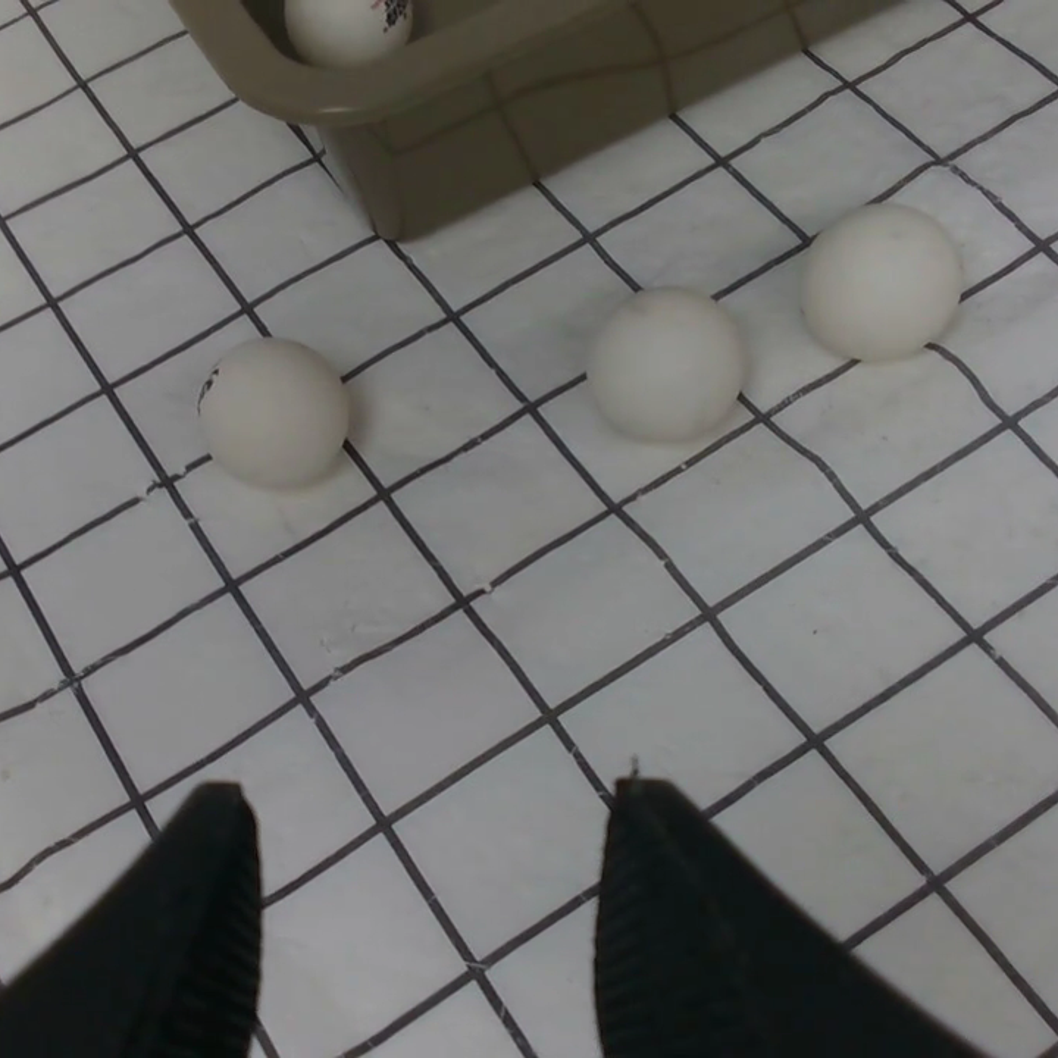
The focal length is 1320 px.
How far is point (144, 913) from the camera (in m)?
0.090
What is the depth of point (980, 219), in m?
0.379
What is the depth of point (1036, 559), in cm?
32.9
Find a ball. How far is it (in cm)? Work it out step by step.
Location: (885, 276)
Opposite edges: (803, 282), (964, 282)
Apparent size = 964 - 803 = 161 px
Actual size ~ 4.0 cm
Depth = focal length * actual size / apparent size = 1320 * 4.0 / 161 = 32.8 cm
